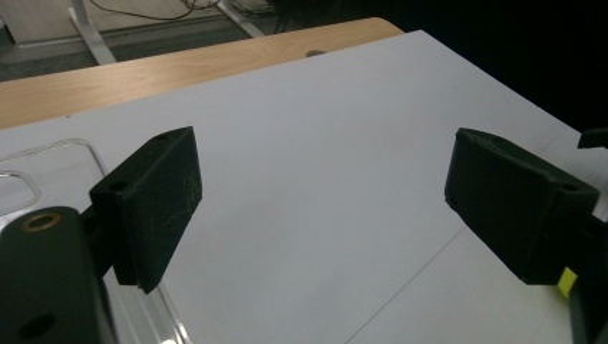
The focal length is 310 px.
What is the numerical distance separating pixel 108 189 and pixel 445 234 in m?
0.29

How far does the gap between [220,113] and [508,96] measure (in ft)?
1.54

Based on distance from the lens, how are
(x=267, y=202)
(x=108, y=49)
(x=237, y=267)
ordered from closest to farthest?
1. (x=237, y=267)
2. (x=267, y=202)
3. (x=108, y=49)

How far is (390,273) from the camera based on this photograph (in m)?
0.26

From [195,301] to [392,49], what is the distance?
1.615 feet

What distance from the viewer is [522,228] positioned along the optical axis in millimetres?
74

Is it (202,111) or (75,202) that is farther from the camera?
(202,111)

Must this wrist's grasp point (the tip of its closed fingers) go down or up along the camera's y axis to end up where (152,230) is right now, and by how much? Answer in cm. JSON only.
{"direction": "down", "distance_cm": 1.8}

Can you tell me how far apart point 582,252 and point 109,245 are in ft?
0.34

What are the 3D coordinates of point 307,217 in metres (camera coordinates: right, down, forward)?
(0.003, 0.039, 0.272)

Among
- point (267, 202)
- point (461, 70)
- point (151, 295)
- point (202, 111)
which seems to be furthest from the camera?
point (461, 70)

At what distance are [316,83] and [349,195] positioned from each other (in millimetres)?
180

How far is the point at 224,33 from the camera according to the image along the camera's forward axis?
1792 millimetres

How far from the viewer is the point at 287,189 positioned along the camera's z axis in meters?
0.29

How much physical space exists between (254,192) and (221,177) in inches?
1.32

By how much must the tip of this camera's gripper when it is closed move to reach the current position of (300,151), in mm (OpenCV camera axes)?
(-8, -17, 215)

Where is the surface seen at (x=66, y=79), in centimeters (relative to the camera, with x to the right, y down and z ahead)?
(-26.9, -10.5, 35.0)

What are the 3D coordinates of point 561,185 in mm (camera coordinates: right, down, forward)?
(56, 3, 67)

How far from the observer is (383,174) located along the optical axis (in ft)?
1.08

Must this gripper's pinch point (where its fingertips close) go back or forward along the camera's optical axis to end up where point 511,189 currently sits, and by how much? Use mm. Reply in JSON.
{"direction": "back", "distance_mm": 30}

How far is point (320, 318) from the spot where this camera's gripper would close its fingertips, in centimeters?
15.6

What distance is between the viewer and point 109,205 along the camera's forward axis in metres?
0.06

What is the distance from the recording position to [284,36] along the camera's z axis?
52.2 centimetres

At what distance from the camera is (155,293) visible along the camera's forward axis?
0.21m

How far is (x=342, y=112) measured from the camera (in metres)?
0.38

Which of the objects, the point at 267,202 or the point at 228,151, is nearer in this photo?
the point at 267,202

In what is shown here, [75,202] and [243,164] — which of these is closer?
[75,202]
